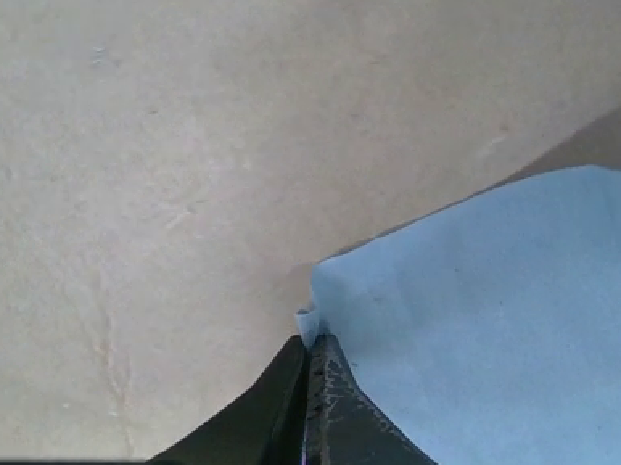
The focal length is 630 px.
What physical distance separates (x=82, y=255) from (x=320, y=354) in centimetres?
6.1

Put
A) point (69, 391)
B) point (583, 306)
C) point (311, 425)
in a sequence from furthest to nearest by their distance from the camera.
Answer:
point (69, 391) > point (583, 306) > point (311, 425)

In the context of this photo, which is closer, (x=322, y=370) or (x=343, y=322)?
(x=322, y=370)

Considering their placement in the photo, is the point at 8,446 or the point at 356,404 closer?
the point at 356,404

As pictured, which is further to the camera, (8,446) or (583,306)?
(8,446)

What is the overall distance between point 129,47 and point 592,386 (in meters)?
0.128

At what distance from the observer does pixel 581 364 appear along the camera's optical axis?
0.142 meters

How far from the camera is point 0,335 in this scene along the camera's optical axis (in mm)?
157

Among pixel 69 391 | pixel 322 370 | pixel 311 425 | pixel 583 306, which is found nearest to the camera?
pixel 311 425

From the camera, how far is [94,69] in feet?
0.432

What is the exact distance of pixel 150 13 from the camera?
126mm

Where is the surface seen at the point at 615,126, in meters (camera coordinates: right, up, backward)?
(0.063, 0.022, -0.125)

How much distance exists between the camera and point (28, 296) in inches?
6.01

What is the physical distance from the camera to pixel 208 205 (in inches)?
5.50

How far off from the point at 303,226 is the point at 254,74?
0.111 feet

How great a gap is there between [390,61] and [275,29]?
2.4cm

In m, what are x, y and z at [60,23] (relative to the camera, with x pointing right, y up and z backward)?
(-0.050, 0.042, -0.129)

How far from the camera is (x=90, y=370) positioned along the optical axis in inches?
6.24

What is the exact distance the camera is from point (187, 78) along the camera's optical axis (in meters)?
0.130

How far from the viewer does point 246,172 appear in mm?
136

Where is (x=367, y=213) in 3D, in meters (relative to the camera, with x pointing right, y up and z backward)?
(0.013, 0.004, -0.137)

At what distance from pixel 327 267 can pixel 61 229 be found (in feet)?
0.200

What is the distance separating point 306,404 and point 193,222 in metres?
0.056
